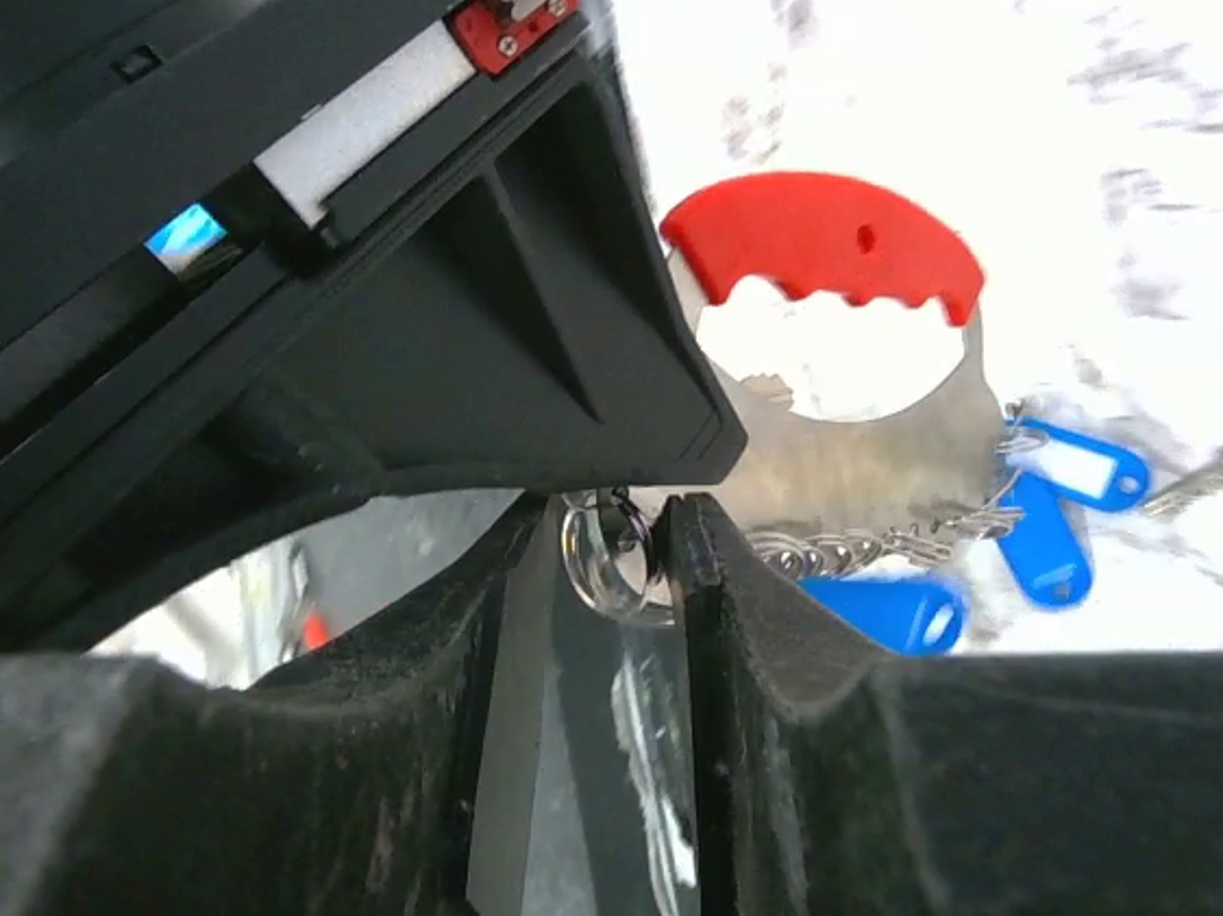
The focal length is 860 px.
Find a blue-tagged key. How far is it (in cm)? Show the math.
Location: (1091, 471)
Opposite edges: (1070, 498), (1090, 439)
Size in the image = √((1090 - 1070)² + (498 - 439)²) = 62 px
Real size ≈ 2.0 cm
Depth = focal length · real size / size in the image = 860 · 2.0 / 62 = 27.7 cm
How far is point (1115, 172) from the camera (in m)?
0.268
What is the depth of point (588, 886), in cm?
44.8
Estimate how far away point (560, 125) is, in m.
0.123
